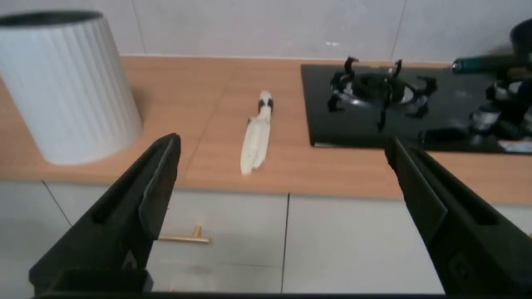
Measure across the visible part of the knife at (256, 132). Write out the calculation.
Real span: about 4.2 cm
Edges: (246, 131), (268, 135)
Span in pixels = sqrt((268 - 246)^2 + (135 - 131)^2) = 22 px
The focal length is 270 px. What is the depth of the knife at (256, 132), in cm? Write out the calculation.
Distance = focal length * real span / span in pixels = 270 * 4.2 / 22 = 51.5 cm
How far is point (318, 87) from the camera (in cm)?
69.7
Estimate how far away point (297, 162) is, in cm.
45.7
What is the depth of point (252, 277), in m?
0.65
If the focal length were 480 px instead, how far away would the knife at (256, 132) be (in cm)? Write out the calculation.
Distance = focal length * real span / span in pixels = 480 * 4.2 / 22 = 91.6 cm
